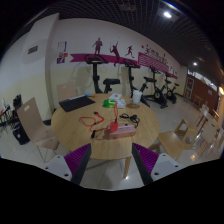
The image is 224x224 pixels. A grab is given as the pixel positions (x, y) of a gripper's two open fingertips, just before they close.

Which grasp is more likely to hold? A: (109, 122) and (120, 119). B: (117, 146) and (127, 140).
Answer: A

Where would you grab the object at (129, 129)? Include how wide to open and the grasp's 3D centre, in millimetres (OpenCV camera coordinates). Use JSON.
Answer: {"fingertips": [[110, 120], [120, 120]], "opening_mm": 53, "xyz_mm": [19, 44, 447]}

